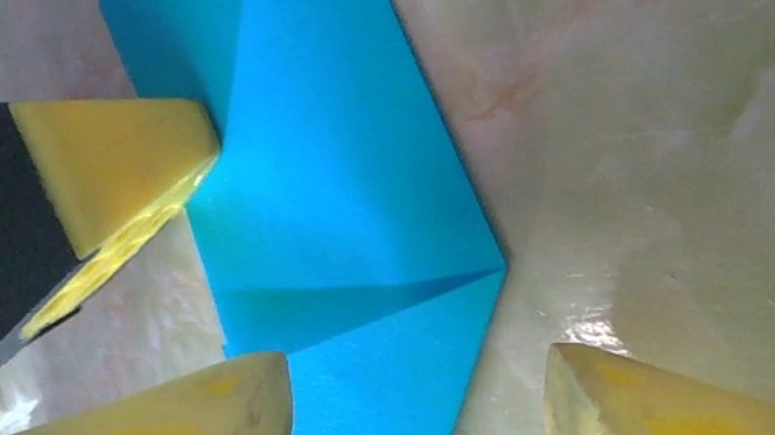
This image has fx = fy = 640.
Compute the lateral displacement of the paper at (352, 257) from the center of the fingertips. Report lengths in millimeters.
13 millimeters left

